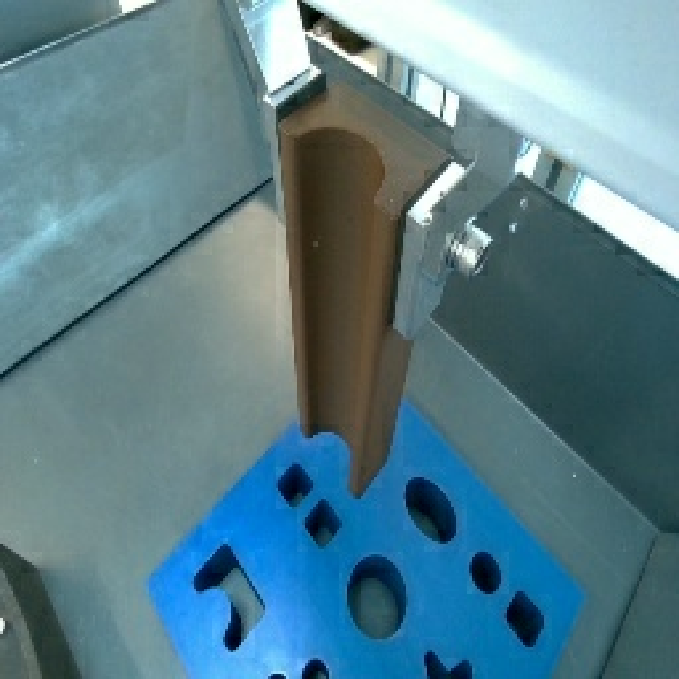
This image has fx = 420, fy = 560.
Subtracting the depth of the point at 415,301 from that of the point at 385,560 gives 7.3in.
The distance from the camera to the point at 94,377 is 16.9in.
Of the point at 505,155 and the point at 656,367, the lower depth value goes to the point at 505,155.
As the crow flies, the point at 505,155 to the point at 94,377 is 17.5in.
